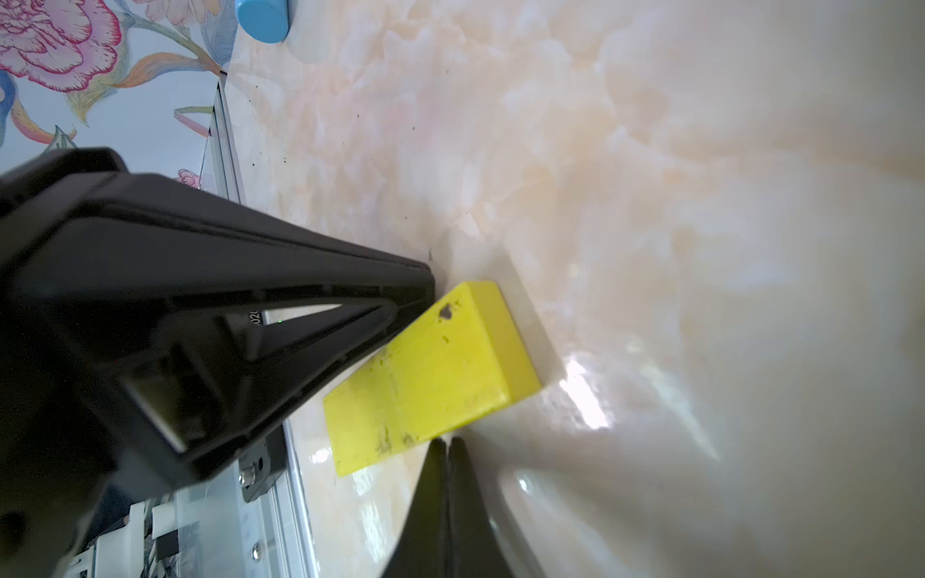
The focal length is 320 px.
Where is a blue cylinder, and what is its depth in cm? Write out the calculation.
Pixel: (271, 22)
Edges: (238, 21), (288, 21)
Size in pixels = 288 - 238 = 50 px
True size ≈ 3.0 cm
Depth = focal length · true size / size in pixels = 320 · 3.0 / 50 = 19.2 cm
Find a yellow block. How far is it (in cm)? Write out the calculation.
Pixel: (454, 370)
Edges: (397, 336), (441, 433)
Size in pixels = √((441 - 397)² + (433 - 336)²) = 107 px
True size ≈ 2.7 cm
Depth = focal length · true size / size in pixels = 320 · 2.7 / 107 = 8.1 cm
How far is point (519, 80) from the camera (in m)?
0.086
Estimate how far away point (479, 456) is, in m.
0.091
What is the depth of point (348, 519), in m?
0.140
